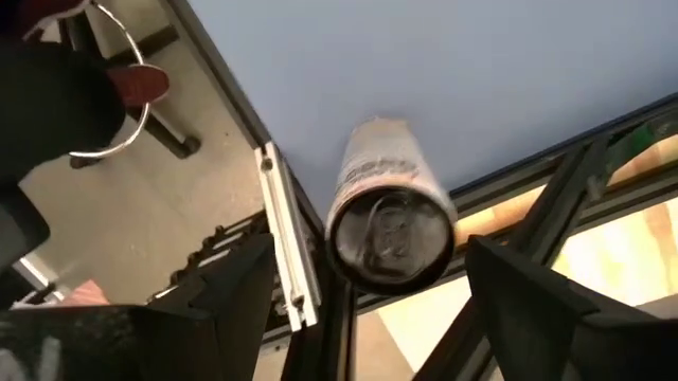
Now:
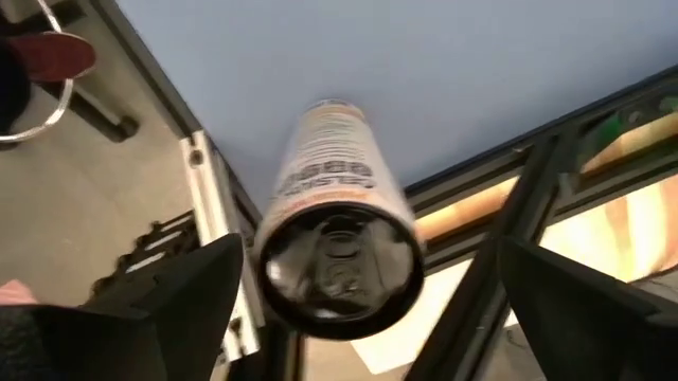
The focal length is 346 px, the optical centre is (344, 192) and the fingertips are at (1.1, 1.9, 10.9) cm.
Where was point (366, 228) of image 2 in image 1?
[410, 206]
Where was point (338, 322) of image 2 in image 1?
[387, 283]
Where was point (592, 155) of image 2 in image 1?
[622, 163]
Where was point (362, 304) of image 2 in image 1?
[406, 267]
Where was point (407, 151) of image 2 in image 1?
[447, 160]
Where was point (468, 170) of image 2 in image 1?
[503, 178]
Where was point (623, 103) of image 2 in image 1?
[653, 114]
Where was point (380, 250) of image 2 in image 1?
[422, 223]
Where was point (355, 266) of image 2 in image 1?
[402, 235]
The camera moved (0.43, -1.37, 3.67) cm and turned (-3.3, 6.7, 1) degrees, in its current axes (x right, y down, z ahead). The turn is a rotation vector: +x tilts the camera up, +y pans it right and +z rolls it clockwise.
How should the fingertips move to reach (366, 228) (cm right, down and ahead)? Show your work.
Same point in image 1: (410, 206)
Lens distortion: small
With the camera's turn undone = (410, 206) rotated by (3.3, -6.7, -1) degrees = (369, 185)
Parallax in y = 185 - 228 = -43 px
Pixels from centre = 185 - 192 = -7 px
Depth = (focal length × move down - pixels from centre × move ahead) / parallax = (346 × (-1.37) - (-7) × 3.67) / (-43) = (-474.02 - (-25.69)) / (-43) = -448.33 / (-43) = 10.4 cm
Right of the camera = (x - centre x) × depth / focal length = (366 - 344) × 10.4 / 346 = 0.7 cm
Down from the camera = (y - centre y) × depth / focal length = (228 - 192) × 10.4 / 346 = 1.1 cm
From the fingertips = (right, down, depth) - fingertips = (0.7, 1.1, 10.4) - (1.1, 1.9, 10.9) = (-0.4, -0.8, -0.5) cm
Would closing now pinch that exact spot? yes
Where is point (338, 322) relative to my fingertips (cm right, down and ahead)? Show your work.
Same point in image 1: (387, 283)
Lens distortion: small
With the camera's turn undone = (387, 283) rotated by (3.3, -6.7, -1) degrees = (347, 261)
Parallax in y = 261 - 322 = -61 px
Pixels from centre = 261 - 192 = 69 px
Depth = (focal length × move down - pixels from centre × move ahead) / parallax = (346 × (-1.37) - 69 × 3.67) / (-61) = (-474.02 - 253.23) / (-61) = -727.25 / (-61) = 11.9 cm
Right of the camera = (x - centre x) × depth / focal length = (338 - 344) × 11.9 / 346 = -0.2 cm
Down from the camera = (y - centre y) × depth / focal length = (322 - 192) × 11.9 / 346 = 4.5 cm
From the fingertips = (right, down, depth) - fingertips = (-0.2, 4.5, 11.9) - (1.1, 1.9, 10.9) = (-1.3, 2.6, 1.0) cm
Would closing now pinch that exact spot? no
